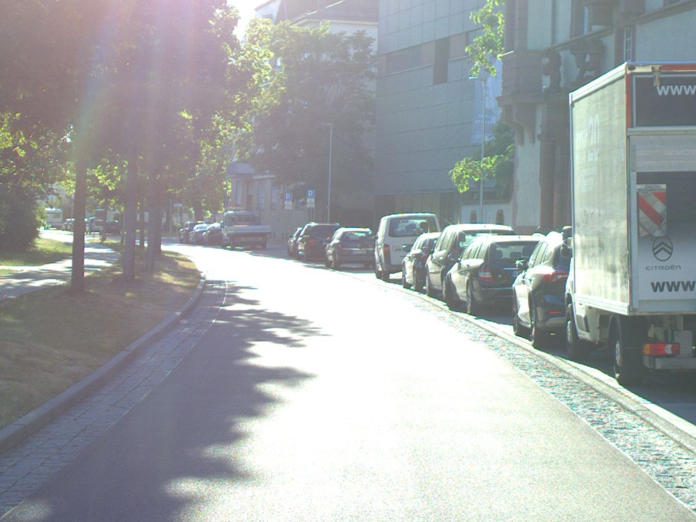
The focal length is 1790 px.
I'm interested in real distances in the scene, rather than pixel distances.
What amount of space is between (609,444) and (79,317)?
13.2 m

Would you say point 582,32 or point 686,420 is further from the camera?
point 582,32

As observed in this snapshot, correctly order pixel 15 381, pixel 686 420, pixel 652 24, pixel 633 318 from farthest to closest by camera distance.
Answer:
pixel 652 24 → pixel 633 318 → pixel 15 381 → pixel 686 420

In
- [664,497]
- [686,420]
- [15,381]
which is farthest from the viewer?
[15,381]

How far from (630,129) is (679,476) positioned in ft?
18.5

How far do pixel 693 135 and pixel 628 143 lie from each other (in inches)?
39.6

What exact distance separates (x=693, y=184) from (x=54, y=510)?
26.7ft

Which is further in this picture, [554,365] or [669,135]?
[554,365]

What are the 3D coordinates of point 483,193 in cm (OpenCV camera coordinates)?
(568, -280, 7517)

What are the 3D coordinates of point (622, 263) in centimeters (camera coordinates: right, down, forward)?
(269, 3, 1758)

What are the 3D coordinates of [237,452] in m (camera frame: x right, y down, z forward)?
(-0.77, 1.31, 12.35)

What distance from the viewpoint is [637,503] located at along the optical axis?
404 inches

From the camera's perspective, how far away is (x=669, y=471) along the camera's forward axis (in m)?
11.9

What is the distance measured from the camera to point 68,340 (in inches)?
817

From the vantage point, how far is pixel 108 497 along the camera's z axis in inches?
415

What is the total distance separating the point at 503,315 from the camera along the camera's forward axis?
31.6 metres

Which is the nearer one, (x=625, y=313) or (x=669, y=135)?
(x=669, y=135)

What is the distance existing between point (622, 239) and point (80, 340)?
22.1 ft

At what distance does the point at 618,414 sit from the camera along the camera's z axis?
1553 centimetres

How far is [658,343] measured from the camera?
1758 cm

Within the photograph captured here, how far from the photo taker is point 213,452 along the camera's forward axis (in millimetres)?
12444

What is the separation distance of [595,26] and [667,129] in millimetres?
35000

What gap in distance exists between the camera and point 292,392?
16488mm
